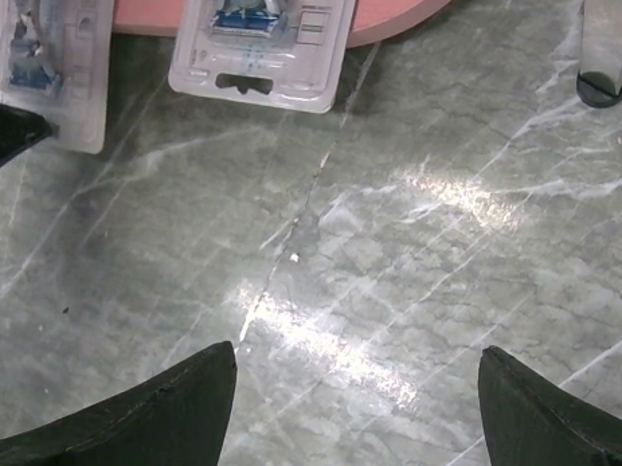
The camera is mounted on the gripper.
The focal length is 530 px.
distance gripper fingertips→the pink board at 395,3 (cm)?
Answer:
18.6
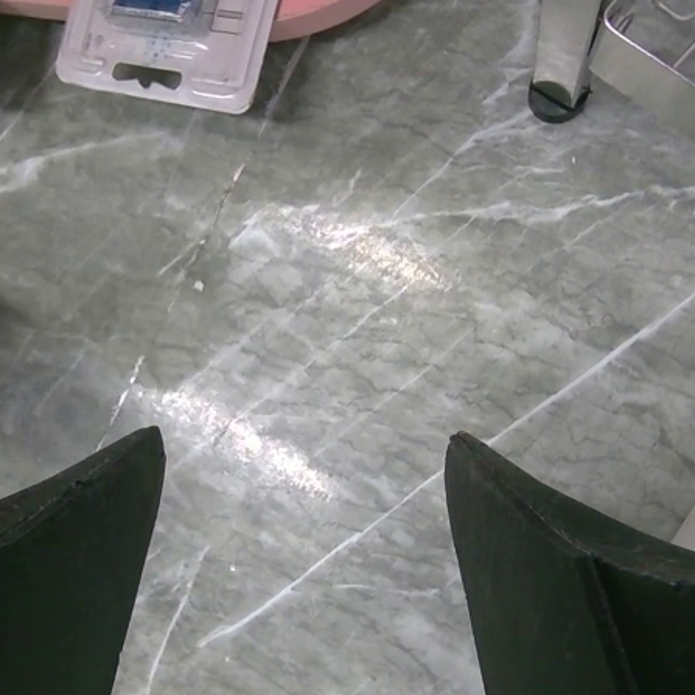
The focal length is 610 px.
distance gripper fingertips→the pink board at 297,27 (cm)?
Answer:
19.9
